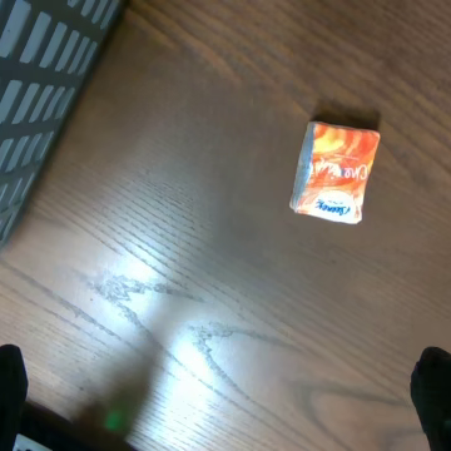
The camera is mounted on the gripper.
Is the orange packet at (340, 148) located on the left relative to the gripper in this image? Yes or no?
no
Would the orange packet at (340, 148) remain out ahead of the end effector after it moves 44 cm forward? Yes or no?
no
